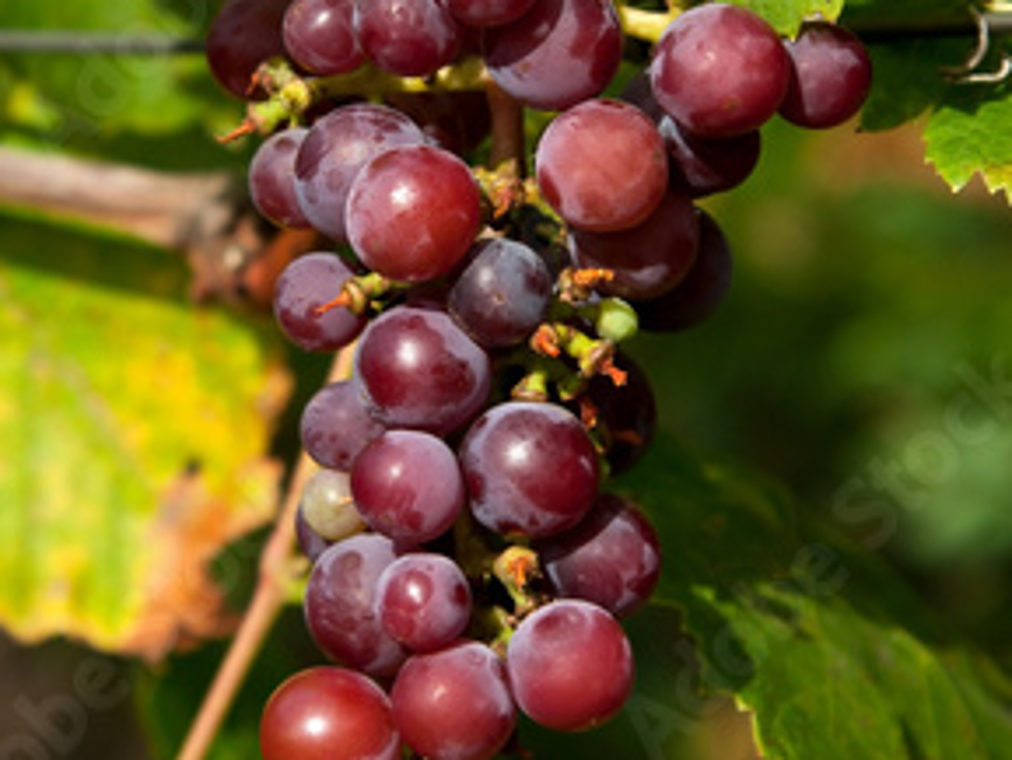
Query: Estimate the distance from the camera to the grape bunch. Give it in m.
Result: 0.317 metres
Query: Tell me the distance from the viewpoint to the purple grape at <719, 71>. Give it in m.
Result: 0.315 metres
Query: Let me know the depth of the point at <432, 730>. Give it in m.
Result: 0.314 metres
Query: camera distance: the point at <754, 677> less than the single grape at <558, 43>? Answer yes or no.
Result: No
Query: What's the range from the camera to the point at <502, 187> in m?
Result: 0.323 metres
